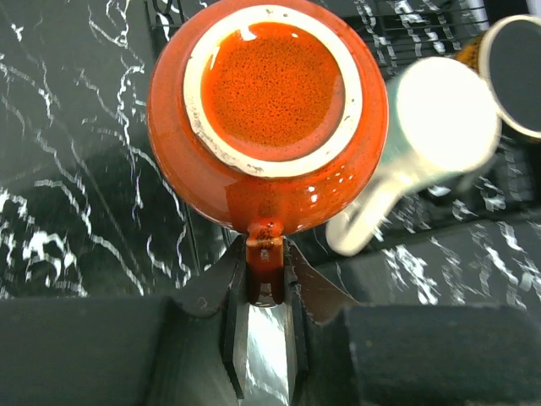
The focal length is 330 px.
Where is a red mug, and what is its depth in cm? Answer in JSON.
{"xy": [267, 103], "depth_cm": 10.0}
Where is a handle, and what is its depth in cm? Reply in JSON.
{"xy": [350, 228], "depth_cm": 25.7}
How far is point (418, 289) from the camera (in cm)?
37.0
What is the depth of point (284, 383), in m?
0.325
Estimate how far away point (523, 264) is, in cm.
40.7
